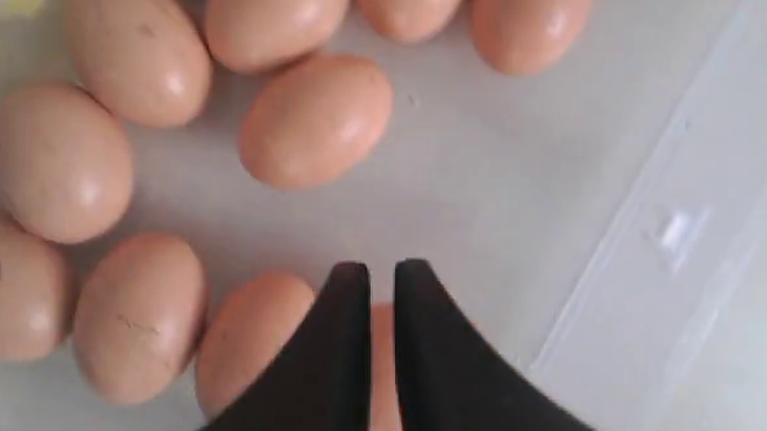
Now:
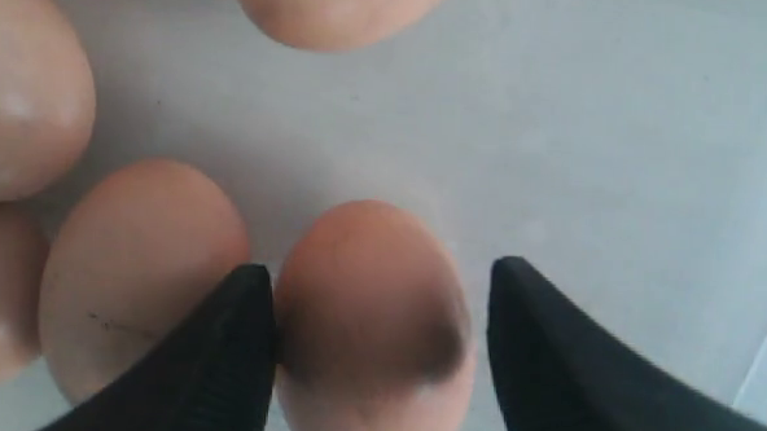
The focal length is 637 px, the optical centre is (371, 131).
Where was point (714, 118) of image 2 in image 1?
[496, 260]
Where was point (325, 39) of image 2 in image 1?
[283, 182]
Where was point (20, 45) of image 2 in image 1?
[106, 156]
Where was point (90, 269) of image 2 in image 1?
[119, 293]
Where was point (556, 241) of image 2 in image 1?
hidden
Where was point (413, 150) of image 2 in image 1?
[318, 252]
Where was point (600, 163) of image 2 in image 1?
hidden
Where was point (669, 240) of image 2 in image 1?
hidden
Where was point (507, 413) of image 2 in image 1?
on the gripper
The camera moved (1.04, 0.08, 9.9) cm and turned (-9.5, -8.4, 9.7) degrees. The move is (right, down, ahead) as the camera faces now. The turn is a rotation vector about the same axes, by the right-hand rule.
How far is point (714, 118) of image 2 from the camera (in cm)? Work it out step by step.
In image 1: (496, 260)
Lens distortion: small
Corrected for the turn = (496, 260) rotated by (9.5, 8.4, -9.7) degrees = (605, 125)
Disparity in x = 605 - 714 = -109 px
Pixels from centre = 605 - 371 = 234 px
Depth = (focal length * move right - pixels from centre * move ahead) / disparity = (637 * 1.04 - 234 * 9.9) / (-109) = (662.48 - 2316.6) / (-109) = -1654.12 / (-109) = 15.2 cm
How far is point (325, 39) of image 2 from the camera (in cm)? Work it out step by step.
In image 1: (283, 182)
Lens distortion: small
Corrected for the turn = (283, 182) rotated by (9.5, 8.4, -9.7) degrees = (378, 83)
Disparity in x = 378 - 325 = 53 px
Pixels from centre = 378 - 371 = 7 px
Depth = (focal length * move right - pixels from centre * move ahead) / disparity = (637 * 1.04 - 7 * 9.9) / 53 = (662.48 - 69.3) / 53 = 593.18 / 53 = 11.2 cm
